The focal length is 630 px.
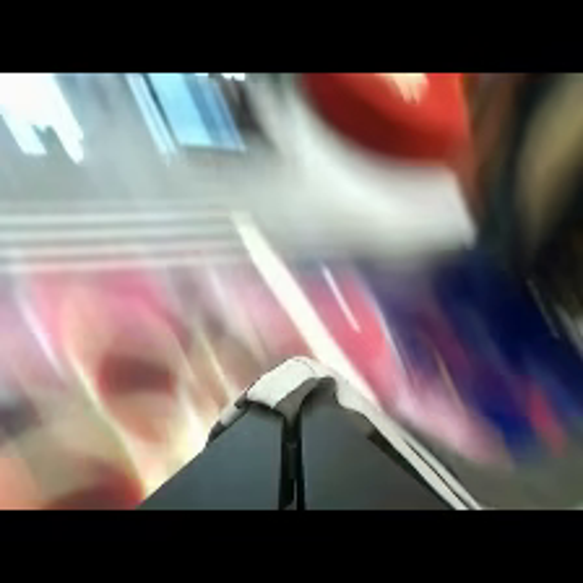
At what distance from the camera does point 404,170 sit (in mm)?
1041

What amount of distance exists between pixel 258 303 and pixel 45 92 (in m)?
0.429

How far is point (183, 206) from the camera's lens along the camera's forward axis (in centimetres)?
95.0

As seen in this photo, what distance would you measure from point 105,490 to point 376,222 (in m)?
0.612

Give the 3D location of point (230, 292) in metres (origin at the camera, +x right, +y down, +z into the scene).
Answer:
(-0.063, -0.014, 0.948)

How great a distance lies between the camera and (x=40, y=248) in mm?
873

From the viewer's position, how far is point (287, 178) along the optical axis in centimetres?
100.0

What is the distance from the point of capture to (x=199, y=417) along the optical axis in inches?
31.37

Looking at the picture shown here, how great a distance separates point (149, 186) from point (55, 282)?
7.85 inches

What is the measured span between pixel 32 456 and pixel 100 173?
1.378ft

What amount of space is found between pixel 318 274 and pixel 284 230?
8.9 centimetres

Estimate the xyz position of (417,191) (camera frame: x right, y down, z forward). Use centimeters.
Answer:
(24.6, -18.7, 105.5)

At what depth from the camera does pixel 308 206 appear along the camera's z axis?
39.84 inches

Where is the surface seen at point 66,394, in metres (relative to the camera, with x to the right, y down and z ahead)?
(-0.256, 0.116, 0.780)

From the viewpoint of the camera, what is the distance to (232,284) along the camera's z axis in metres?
0.954

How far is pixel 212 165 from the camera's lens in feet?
3.160

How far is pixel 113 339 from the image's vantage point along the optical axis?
85.8 cm

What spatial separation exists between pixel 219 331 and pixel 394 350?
0.276 metres
